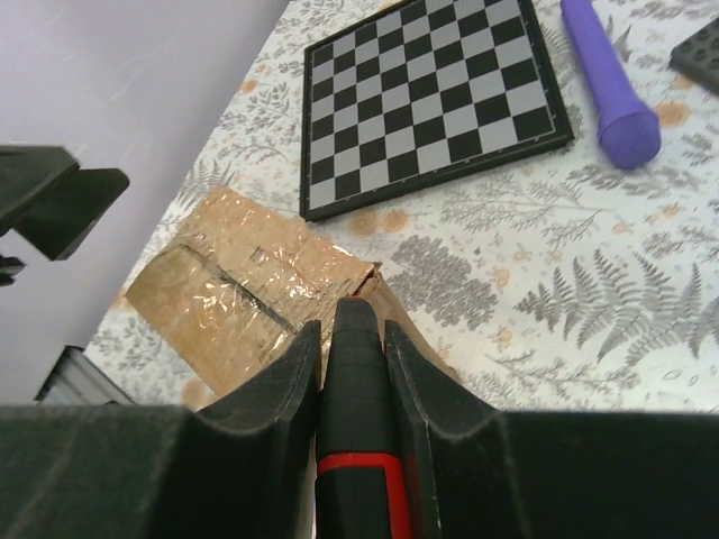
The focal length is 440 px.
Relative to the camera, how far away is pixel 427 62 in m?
0.546

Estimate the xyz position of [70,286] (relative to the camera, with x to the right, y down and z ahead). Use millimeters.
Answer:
(-448, 19, 677)

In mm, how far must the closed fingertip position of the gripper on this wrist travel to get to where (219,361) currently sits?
135

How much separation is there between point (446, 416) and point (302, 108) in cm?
61.9

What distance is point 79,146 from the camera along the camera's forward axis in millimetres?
633

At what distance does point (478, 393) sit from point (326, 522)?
341 mm

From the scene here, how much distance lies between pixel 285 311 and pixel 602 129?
1.091 feet

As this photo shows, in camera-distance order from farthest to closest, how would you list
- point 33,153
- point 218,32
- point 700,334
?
point 218,32
point 700,334
point 33,153

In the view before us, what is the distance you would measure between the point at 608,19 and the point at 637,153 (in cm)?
19.8

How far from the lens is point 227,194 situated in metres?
0.317

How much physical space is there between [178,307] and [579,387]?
0.316 meters

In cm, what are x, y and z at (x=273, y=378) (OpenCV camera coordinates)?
(-1.8, 2.2, 9.4)

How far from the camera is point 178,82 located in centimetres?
71.9

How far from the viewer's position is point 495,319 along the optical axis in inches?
16.25

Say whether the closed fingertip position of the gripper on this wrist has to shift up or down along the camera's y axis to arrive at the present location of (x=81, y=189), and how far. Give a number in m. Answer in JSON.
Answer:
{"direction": "up", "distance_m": 0.076}

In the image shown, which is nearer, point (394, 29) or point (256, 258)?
point (256, 258)

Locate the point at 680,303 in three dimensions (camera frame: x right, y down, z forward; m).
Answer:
(0.257, 0.023, 0.350)

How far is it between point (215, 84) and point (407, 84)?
0.397m

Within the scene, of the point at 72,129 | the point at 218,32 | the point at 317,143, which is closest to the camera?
the point at 317,143

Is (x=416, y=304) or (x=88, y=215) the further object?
(x=416, y=304)

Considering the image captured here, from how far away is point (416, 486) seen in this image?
0.072 meters

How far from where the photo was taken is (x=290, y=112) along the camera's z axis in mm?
669

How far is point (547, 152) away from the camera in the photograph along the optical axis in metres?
0.450

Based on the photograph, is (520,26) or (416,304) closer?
(416,304)

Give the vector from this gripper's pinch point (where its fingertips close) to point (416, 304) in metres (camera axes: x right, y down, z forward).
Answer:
(0.059, 0.012, 0.306)

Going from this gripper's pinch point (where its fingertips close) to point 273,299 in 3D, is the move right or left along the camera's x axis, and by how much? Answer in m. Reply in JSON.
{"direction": "left", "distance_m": 0.049}

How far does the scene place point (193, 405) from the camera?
21.36 inches
